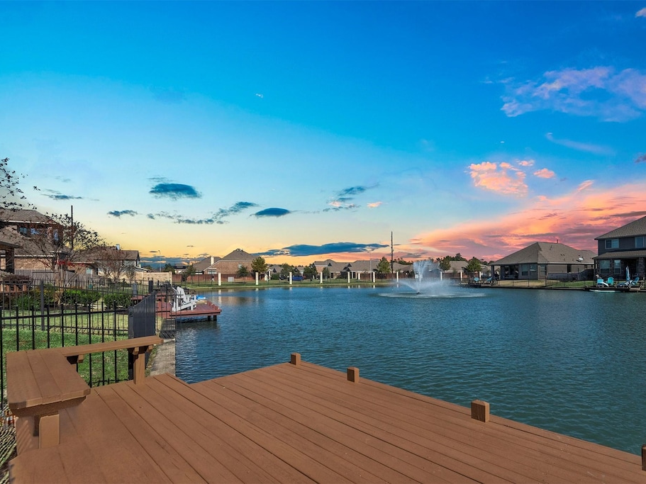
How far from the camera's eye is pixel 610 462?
12.2 feet

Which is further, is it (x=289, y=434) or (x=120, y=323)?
(x=120, y=323)

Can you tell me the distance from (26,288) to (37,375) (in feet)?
85.5

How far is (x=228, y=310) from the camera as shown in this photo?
29249 millimetres

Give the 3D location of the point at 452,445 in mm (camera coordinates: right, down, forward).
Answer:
(1409, 2218, 4112)

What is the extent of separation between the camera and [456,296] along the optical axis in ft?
131

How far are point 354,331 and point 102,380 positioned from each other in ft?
39.6

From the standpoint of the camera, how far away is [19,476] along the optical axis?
2.92m

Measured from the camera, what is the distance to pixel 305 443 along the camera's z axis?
422cm

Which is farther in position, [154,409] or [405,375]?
[405,375]

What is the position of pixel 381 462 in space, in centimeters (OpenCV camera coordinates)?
(58, 219, 377)

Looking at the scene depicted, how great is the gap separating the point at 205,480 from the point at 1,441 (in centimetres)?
383

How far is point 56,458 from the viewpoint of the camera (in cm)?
347

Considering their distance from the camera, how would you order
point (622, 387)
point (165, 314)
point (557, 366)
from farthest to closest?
point (165, 314) → point (557, 366) → point (622, 387)

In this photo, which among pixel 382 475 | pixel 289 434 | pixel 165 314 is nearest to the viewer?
pixel 382 475

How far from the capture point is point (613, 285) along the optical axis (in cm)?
4272

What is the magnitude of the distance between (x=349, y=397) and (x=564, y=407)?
5362mm

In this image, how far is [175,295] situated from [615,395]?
72.3ft

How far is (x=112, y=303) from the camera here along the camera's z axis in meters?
20.7

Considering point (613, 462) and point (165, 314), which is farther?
point (165, 314)

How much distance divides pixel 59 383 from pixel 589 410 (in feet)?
30.6

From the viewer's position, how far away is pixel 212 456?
3776 mm

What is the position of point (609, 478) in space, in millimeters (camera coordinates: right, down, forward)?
(2626, 2172, 3401)
